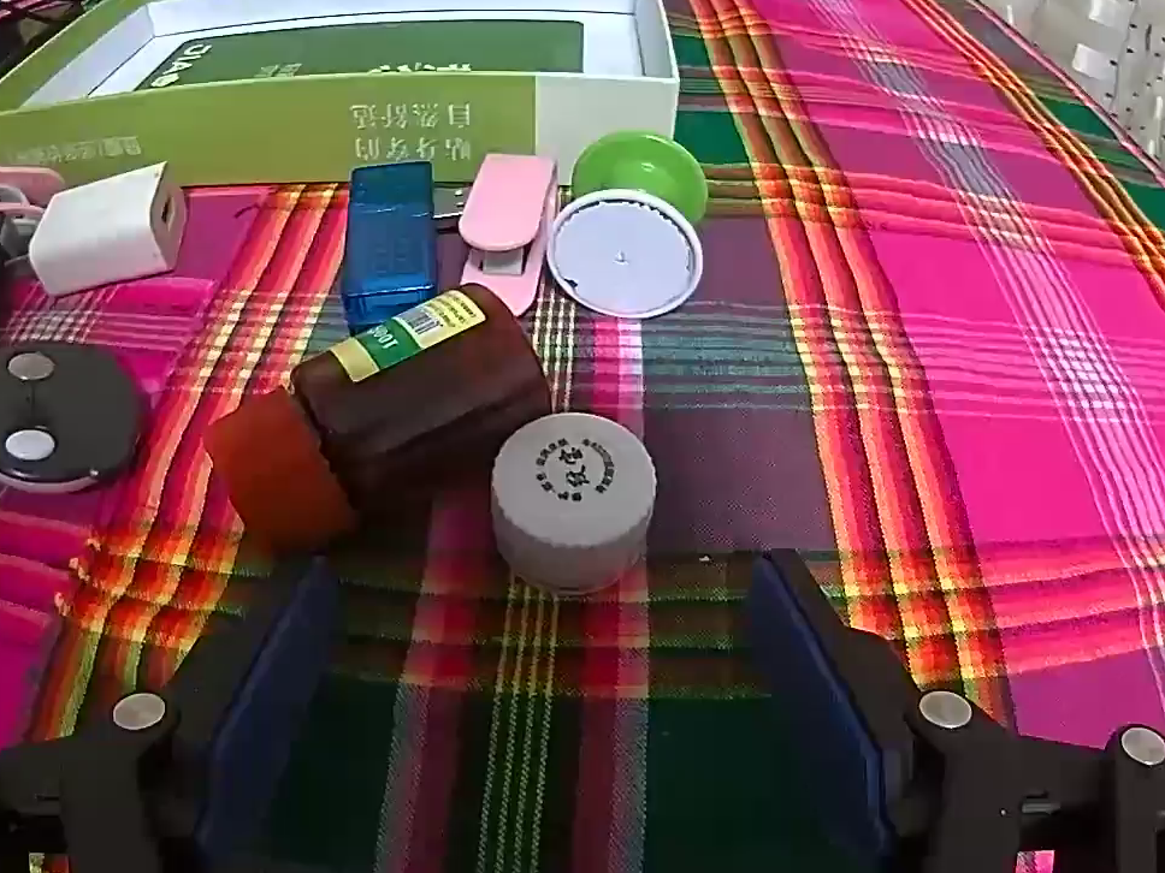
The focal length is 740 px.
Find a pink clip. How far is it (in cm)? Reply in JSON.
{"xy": [500, 236], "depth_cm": 15.4}
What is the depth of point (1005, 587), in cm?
11.8
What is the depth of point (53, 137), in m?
0.193
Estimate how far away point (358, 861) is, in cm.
9.0
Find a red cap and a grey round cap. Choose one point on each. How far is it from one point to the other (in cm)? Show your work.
Red cap: at (281, 474), depth ≈ 11.1 cm
Grey round cap: at (572, 500), depth ≈ 11.5 cm
Difference in the image plane ≈ 4.6 cm
Depth difference = 11.5 − 11.1 = 0.4 cm
Distance = √(difference in the image plane² + depth difference²) = √(4.6² + 0.4²) = 4.6 cm
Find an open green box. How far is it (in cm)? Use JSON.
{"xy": [253, 124], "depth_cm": 19.1}
